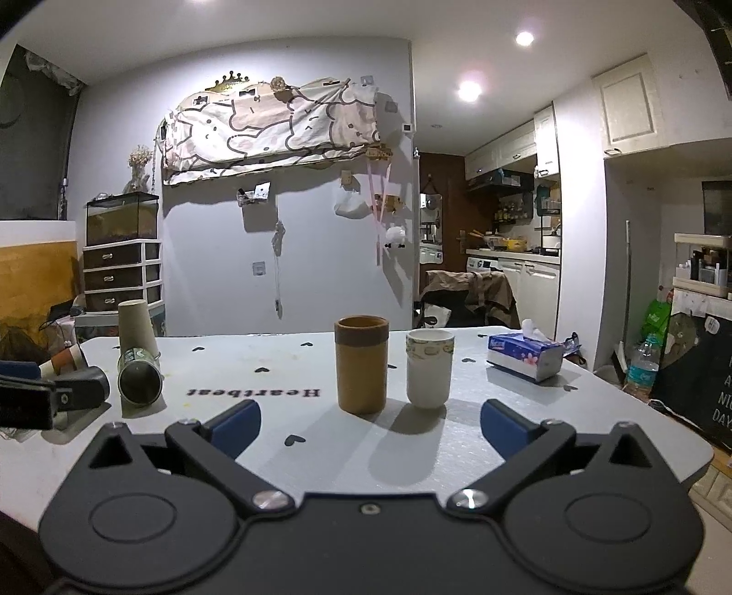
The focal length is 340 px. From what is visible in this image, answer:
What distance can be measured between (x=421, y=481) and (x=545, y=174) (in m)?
2.26

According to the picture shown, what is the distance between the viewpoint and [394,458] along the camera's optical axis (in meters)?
0.33

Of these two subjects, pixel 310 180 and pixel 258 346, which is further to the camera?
pixel 310 180

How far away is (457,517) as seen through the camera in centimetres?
5.3

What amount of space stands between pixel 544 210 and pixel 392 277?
1.39 metres

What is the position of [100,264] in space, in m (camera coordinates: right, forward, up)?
(-1.092, 1.025, 0.213)

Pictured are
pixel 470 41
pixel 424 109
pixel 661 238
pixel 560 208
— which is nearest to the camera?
pixel 470 41

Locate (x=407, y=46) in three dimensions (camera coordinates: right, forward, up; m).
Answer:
(0.156, 1.195, 1.249)

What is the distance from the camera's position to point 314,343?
29.21 inches

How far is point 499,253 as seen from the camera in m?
2.69

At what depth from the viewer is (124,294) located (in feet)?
3.52

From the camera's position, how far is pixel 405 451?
0.34 meters

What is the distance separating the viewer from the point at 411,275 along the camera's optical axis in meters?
1.42

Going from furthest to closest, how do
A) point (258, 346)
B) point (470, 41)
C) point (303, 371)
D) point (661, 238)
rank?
point (661, 238), point (470, 41), point (258, 346), point (303, 371)

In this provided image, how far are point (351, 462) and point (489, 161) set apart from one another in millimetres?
3092

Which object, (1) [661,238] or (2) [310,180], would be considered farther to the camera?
(1) [661,238]

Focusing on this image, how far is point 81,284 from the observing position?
1.21 metres

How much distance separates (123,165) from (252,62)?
754mm

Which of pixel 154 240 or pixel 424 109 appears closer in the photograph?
pixel 154 240

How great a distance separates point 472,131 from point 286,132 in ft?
6.25

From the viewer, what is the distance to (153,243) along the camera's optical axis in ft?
3.89

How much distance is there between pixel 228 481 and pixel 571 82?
2196mm

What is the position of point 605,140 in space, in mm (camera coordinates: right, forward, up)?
(1181, 1260, 903)
